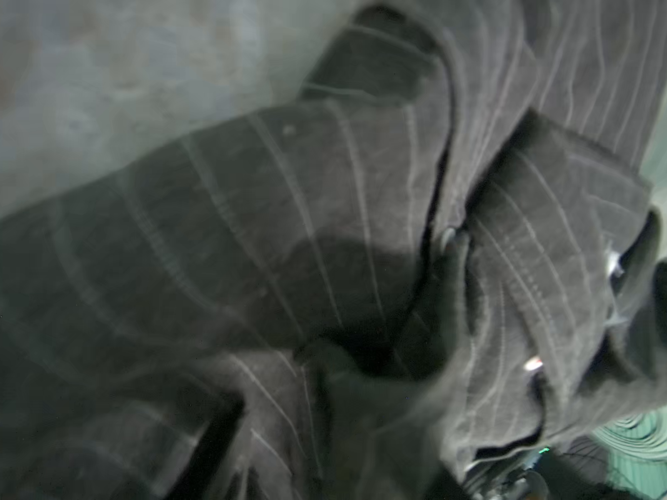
- the point at (510, 336) distance to camera (cm): 11
- estimated depth of the point at (271, 19) (cm): 7
- farther from camera (the point at (537, 153) vs the point at (70, 179)): point at (537, 153)
- depth to the point at (91, 48) (cm): 5
- depth at the point at (232, 89) (cm): 7
- the point at (70, 179) distance from the point at (550, 91) (cm): 14
- the point at (550, 91) depth estimate (cm): 10
- the point at (91, 48) / the point at (271, 19) distance (cm): 4
